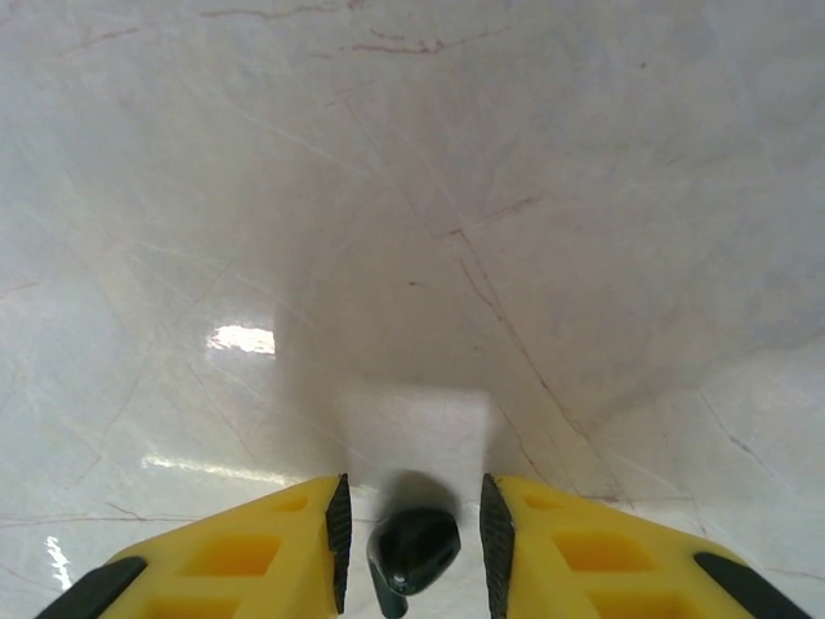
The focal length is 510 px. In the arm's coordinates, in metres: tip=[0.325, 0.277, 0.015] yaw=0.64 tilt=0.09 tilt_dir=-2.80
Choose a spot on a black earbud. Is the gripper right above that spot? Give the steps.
Black earbud: pixel (414, 544)
Spot straight below the gripper: (415, 492)
Offset right in the image ≈ -0.001 m
Offset up in the image ≈ -0.006 m
Image right, in the arm's axes = (cos(yaw), sin(yaw)) = (cos(0.64), sin(0.64)) = (0.802, 0.597)
Image up, in the arm's axes = (-sin(yaw), cos(yaw)) = (-0.597, 0.802)
Move = offset right · image right + offset up · image up = -0.001 · (0.802, 0.597) + (-0.006) · (-0.597, 0.802) = (0.003, -0.005) m
New position = tip + move = (0.325, 0.277) + (0.003, -0.005) = (0.328, 0.272) m
Length of the move = √(0.003² + (-0.005)²) = 0.006 m
Lined up (within 0.02 m)? 0.006 < 0.02, so yes
